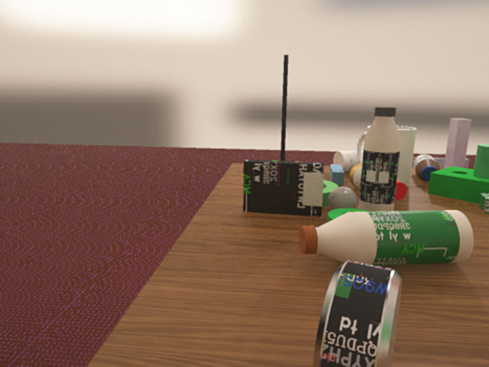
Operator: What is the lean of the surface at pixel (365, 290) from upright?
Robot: approx. 66°
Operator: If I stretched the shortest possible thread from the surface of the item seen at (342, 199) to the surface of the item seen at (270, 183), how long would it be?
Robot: approx. 0.009 m
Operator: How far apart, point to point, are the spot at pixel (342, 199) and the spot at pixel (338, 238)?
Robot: approx. 0.176 m
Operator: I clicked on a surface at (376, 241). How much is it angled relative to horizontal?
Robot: approx. 75°
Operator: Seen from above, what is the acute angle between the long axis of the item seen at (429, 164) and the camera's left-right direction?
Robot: approx. 71°
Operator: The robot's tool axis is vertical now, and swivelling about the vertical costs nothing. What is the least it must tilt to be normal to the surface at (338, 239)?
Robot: approx. 71°
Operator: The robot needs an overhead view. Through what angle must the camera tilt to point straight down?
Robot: approx. 76°
